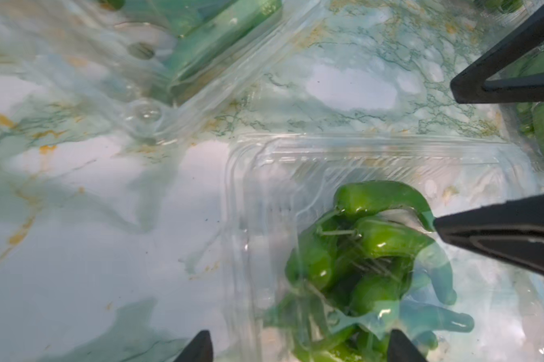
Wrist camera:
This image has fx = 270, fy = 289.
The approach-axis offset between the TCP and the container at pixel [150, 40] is 13 centimetres.
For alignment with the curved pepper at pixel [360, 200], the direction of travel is right.
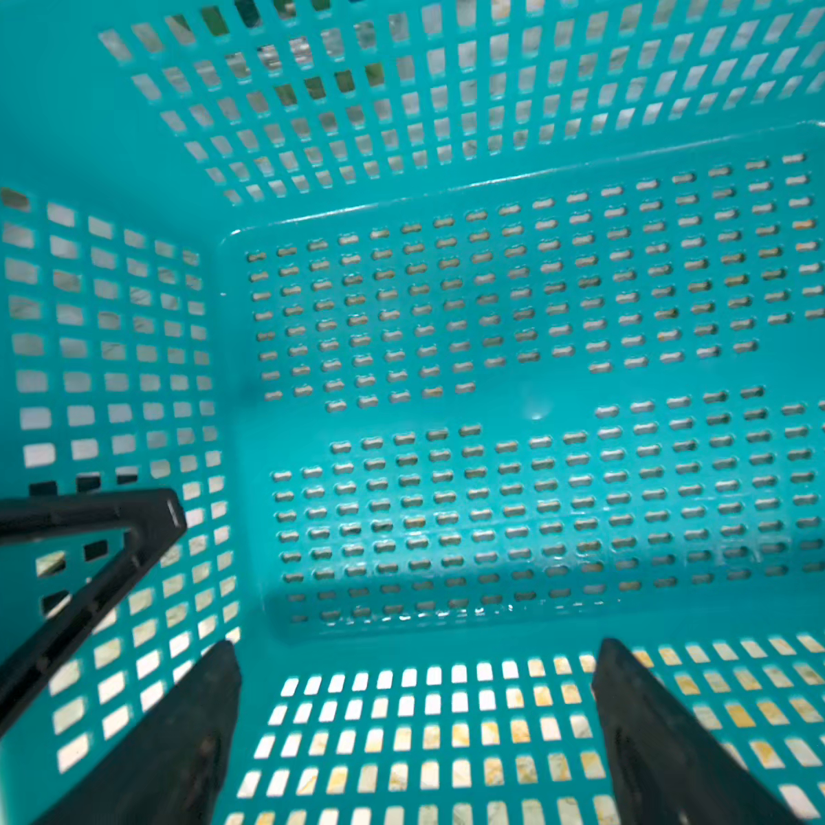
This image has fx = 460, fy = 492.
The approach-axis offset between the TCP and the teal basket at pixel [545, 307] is 15 centimetres.
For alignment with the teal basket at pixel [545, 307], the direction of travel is right.
